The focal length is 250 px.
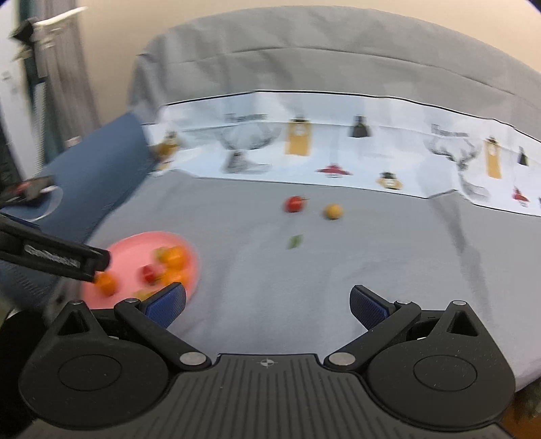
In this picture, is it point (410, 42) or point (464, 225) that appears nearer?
point (464, 225)

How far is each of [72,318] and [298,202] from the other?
0.440 meters

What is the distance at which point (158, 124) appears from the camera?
625 millimetres

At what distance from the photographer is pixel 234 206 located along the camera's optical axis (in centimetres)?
51.4

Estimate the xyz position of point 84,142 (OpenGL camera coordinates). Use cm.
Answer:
(-46.3, 21.4, -48.5)

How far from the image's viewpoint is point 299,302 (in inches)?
13.20

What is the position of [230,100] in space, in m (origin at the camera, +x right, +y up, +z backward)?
(-0.109, 0.359, -0.644)

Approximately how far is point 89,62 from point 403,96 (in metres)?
1.244

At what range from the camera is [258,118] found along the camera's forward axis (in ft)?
2.134

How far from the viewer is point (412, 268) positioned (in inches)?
14.13

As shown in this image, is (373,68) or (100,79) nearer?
(373,68)

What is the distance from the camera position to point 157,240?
0.416 meters

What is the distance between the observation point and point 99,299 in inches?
12.78

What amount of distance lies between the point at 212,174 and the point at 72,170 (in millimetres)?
342

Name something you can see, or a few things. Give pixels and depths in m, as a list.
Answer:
- plate (130, 253): 0.400 m
- red fruit (293, 203): 0.481 m

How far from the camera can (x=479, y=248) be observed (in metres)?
0.359

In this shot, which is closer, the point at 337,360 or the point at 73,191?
the point at 337,360

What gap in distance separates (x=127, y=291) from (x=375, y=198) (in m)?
0.500
